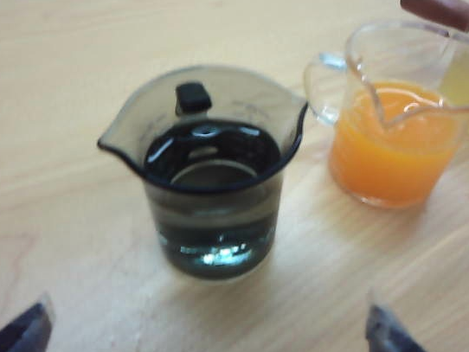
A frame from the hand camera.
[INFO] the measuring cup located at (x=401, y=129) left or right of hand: Right
